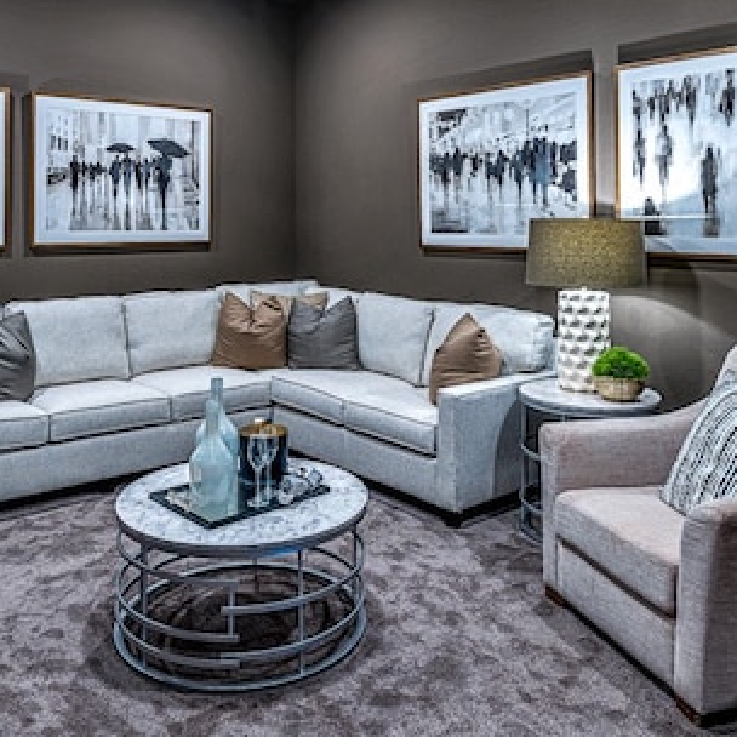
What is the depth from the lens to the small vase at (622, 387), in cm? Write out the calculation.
Edges: (592, 385), (645, 390)
Actual span parallel to the image plane ≈ 21.9 cm
Span in pixels = √((645 - 592)² + (390 - 385)²) = 53 px
Focal length ≈ 860 px
Depth = focal length · actual span / span in pixels = 860 · 21.9 / 53 = 355.4 cm
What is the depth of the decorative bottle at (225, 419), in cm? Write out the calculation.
Edges: (212, 377), (239, 468)
Actual span parallel to the image plane ≈ 30.0 cm
Span in pixels = √((239 - 212)² + (468 - 377)²) = 95 px
Depth = focal length · actual span / span in pixels = 860 · 30.0 / 95 = 271.6 cm
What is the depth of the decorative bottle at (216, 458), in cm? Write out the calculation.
Edges: (213, 396), (212, 520)
Actual span parallel to the image plane ≈ 38.1 cm
Span in pixels = √((213 - 212)² + (520 - 396)²) = 124 px
Depth = focal length · actual span / span in pixels = 860 · 38.1 / 124 = 264.2 cm
